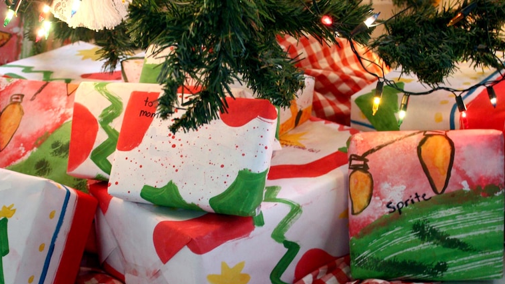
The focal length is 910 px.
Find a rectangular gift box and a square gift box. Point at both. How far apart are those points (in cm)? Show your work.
Rectangular gift box: pixel (427, 205), depth: about 125.0 cm
Square gift box: pixel (194, 157), depth: about 120.8 cm
Difference in the image plane: about 32.4 cm
Depth difference = 125.0 - 120.8 = 4.2 cm
Straight-line distance = sqrt(difference in the image plane^2 + depth difference^2) = sqrt(32.4^2 + 4.2^2) = 32.7 cm
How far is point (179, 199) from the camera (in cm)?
120.9
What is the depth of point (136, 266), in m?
1.278
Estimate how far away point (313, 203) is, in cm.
127.5
